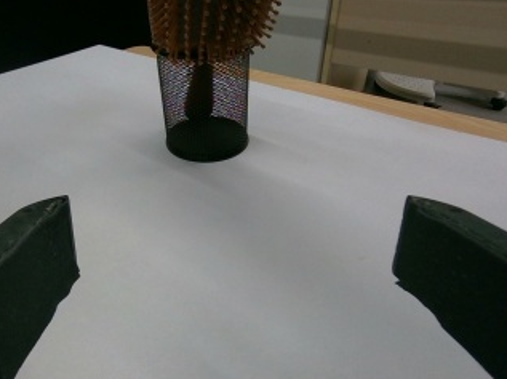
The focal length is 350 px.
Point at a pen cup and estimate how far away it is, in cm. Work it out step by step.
Position in the image: (203, 87)
Endpoints: (163, 108), (247, 105)
Size in the image = √((247 − 163)² + (108 − 105)²) = 84 px
Physical size ≈ 7.4 cm
Distance from the camera = focal length × physical size ÷ size in the image = 350 × 7.4 ÷ 84 = 30.8 cm
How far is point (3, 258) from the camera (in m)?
0.062
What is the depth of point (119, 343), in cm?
18.4
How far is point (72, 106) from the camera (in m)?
0.442
